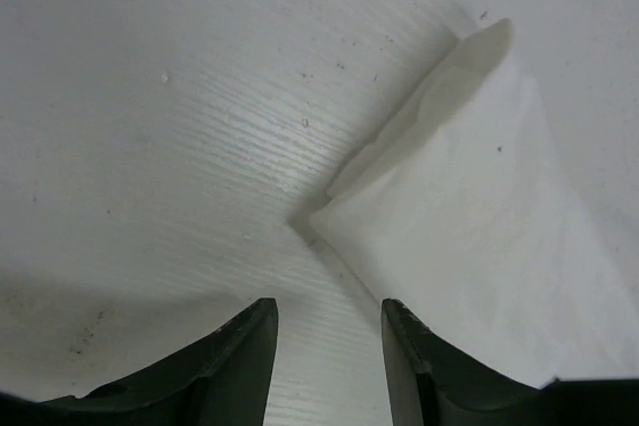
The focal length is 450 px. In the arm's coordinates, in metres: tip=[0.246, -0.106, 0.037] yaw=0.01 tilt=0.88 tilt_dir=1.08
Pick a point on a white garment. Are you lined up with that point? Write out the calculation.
White garment: at (457, 219)
Going straight down, the gripper lands at: (294, 294)
Error right in the image: about 0.072 m
Error up in the image: about 0.027 m
Image right, in the arm's axes = (cos(yaw), sin(yaw)) = (cos(0.01), sin(0.01)) = (1.000, 0.010)
Image up, in the arm's axes = (-sin(yaw), cos(yaw)) = (-0.010, 1.000)
Move = error right * image right + error up * image up = 0.072 * (1.000, 0.010) + 0.027 * (-0.010, 1.000) = (0.072, 0.028) m
Target = tip + move = (0.246, -0.106) + (0.072, 0.028) = (0.318, -0.078) m
Length of the move = sqrt(0.072^2 + 0.028^2) = 0.077 m
Lined up (within 0.02 m)? 0.077 >= 0.02, so no
